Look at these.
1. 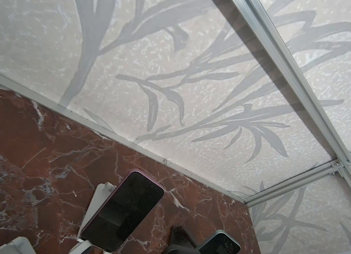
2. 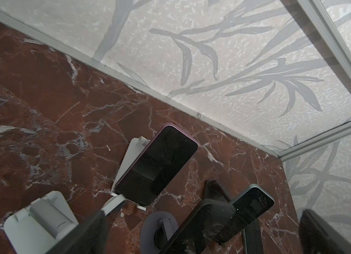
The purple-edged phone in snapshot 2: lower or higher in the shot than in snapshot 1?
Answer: higher
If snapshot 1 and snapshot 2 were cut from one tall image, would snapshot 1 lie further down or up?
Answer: up
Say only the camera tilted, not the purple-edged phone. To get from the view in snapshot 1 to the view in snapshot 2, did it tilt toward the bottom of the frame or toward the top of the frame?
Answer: toward the bottom of the frame
